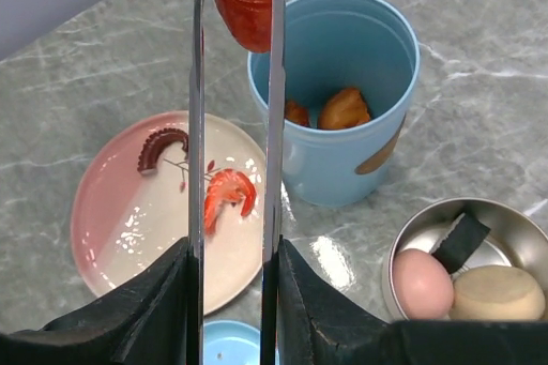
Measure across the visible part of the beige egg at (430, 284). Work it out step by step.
Real size: about 4.3 cm
Edges: (393, 284), (452, 284)
Apparent size = 452 - 393 = 59 px
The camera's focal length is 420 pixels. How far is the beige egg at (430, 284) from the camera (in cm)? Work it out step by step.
Depth = focal length * real size / apparent size = 420 * 4.3 / 59 = 30.6 cm
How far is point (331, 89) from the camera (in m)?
0.376
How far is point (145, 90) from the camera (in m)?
0.469
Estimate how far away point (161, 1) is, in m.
0.502
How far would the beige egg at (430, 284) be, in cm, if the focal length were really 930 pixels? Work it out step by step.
Depth = focal length * real size / apparent size = 930 * 4.3 / 59 = 67.8 cm
